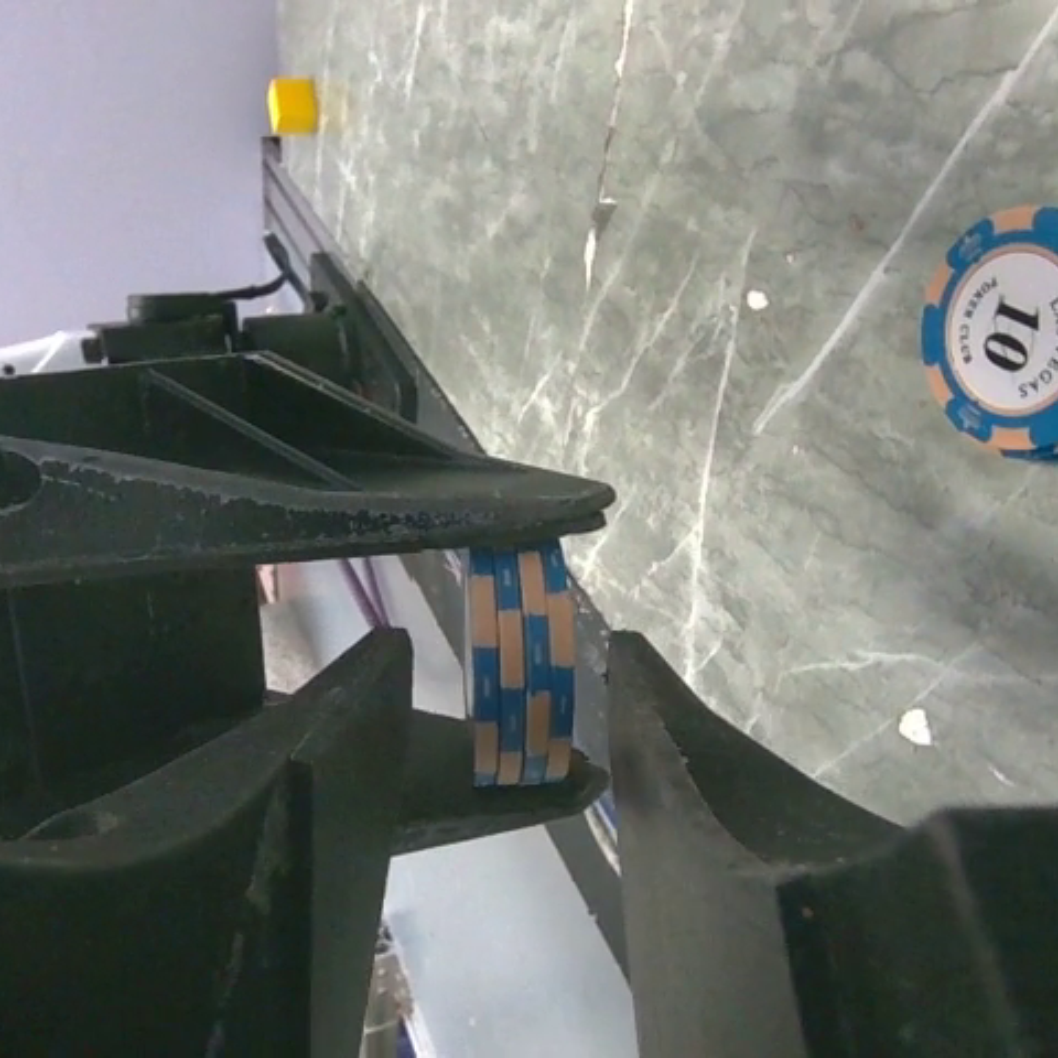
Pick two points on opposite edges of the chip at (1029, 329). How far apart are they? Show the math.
True span ≈ 4.0 cm
Edges: (1029, 206), (1029, 450)
Apparent span = 450 - 206 = 244 px
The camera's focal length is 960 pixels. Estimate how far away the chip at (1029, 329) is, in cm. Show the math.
Distance from the camera = focal length · true span / apparent span = 960 · 4.0 / 244 = 15.7 cm
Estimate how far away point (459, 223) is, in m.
0.408
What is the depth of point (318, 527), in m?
0.128
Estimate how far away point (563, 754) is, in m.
0.136
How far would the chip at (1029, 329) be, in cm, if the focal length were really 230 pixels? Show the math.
Distance from the camera = focal length · true span / apparent span = 230 · 4.0 / 244 = 3.8 cm
